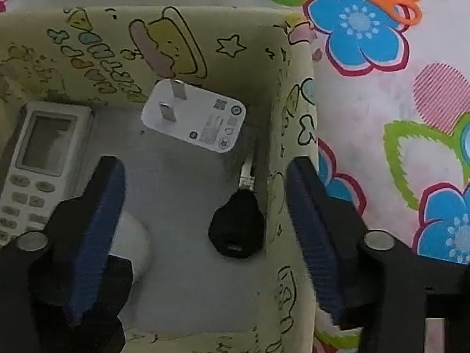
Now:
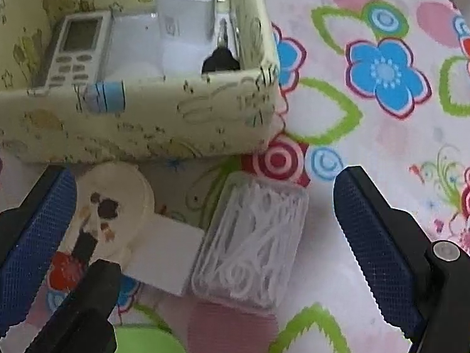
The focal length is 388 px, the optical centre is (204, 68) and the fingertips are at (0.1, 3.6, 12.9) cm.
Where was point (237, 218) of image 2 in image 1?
out of view
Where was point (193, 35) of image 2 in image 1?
[207, 166]
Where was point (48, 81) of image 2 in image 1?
out of view
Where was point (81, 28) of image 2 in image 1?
[49, 129]
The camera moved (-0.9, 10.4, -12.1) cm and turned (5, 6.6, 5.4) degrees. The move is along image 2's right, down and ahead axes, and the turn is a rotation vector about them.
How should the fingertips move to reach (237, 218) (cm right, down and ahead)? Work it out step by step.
Match in image 1: out of view, so can't triangulate
Depth ≈ 23.9 cm
Right of the camera ≈ 2.2 cm
Down from the camera ≈ 9.8 cm
From the fingertips = (right, down, depth) − fingertips = (2.2, 9.8, 23.9) − (0.1, 3.6, 12.9) = (2.1, 6.2, 11.0) cm
If I closed now, would that point be between the fingertips? no
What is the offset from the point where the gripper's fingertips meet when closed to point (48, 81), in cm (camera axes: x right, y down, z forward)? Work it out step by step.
Match in image 1: out of view, so can't triangulate
Depth ≈ 29.5 cm
Right of the camera ≈ -12.6 cm
Down from the camera ≈ 1.0 cm
From the fingertips = (right, down, depth) − fingertips = (-12.6, 1.0, 29.5) − (0.1, 3.6, 12.9) = (-12.7, -2.6, 16.6) cm
If I closed now, would that point be between the fingertips? no
